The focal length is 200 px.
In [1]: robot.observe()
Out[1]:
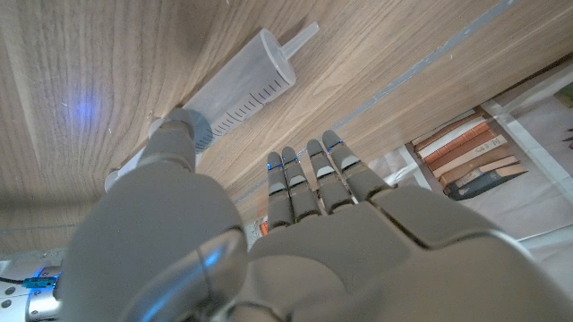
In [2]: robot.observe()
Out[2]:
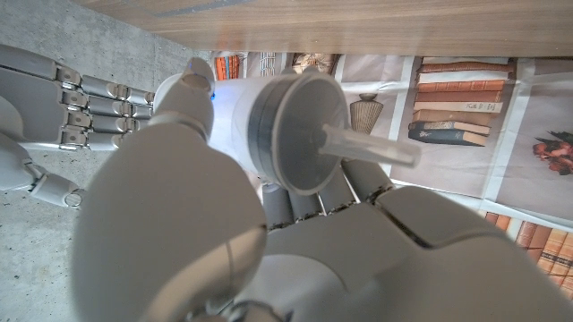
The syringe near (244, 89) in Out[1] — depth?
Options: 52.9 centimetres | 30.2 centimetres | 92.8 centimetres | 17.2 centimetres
17.2 centimetres

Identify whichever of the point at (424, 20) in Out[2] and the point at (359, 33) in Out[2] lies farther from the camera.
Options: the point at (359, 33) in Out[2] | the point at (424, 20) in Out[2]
the point at (359, 33) in Out[2]

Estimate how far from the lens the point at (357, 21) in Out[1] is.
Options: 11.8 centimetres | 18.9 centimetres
18.9 centimetres

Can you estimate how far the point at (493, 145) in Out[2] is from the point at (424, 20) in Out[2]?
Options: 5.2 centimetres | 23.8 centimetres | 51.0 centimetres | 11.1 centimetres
23.8 centimetres

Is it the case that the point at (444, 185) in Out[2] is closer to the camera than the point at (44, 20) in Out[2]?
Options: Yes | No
Yes

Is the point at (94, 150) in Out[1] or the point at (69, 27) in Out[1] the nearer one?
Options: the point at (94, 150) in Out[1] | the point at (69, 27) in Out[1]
the point at (69, 27) in Out[1]

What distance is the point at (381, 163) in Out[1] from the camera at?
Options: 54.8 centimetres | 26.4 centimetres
54.8 centimetres

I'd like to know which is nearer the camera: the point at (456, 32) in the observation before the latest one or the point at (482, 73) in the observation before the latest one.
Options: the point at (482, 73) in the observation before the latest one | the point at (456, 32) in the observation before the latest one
the point at (456, 32) in the observation before the latest one

